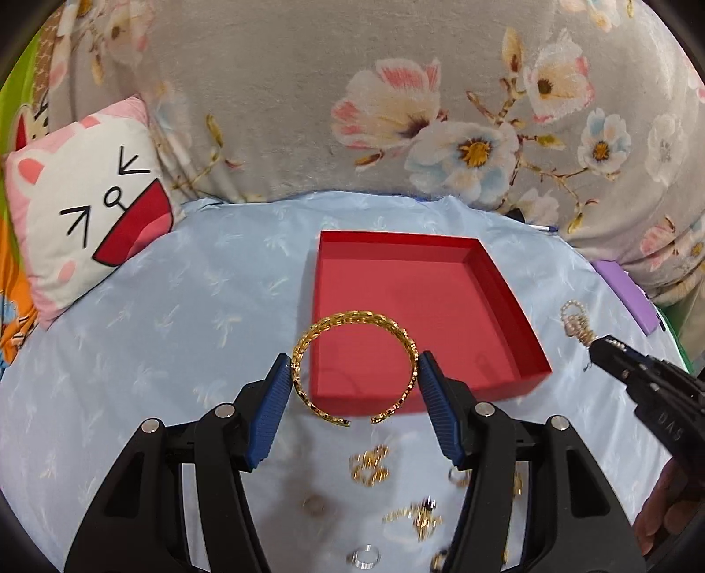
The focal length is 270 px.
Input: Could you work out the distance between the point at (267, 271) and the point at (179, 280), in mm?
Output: 137 millimeters
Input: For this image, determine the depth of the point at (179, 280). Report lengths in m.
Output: 0.338 meters
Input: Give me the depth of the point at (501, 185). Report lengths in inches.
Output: 18.5 inches
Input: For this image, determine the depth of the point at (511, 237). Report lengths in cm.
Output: 43.7 centimeters
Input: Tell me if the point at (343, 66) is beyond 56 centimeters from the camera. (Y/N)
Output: N
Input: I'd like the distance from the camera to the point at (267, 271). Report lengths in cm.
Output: 36.1 centimeters
